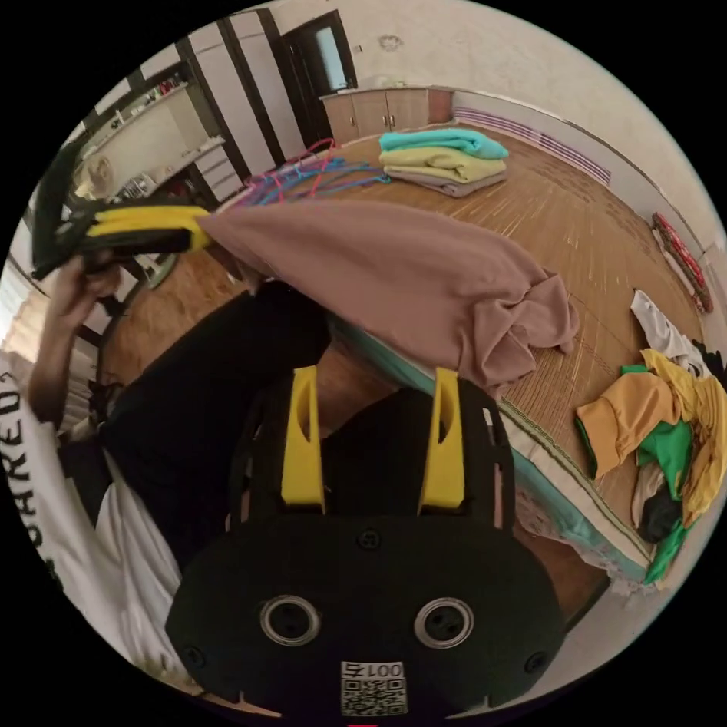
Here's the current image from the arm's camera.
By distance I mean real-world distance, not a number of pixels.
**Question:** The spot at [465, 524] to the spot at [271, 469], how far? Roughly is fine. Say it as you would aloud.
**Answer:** six centimetres

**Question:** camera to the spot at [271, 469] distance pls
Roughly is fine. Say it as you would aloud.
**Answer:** six centimetres

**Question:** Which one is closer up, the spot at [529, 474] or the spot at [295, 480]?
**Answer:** the spot at [295, 480]

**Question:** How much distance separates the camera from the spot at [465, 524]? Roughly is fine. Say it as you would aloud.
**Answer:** four centimetres

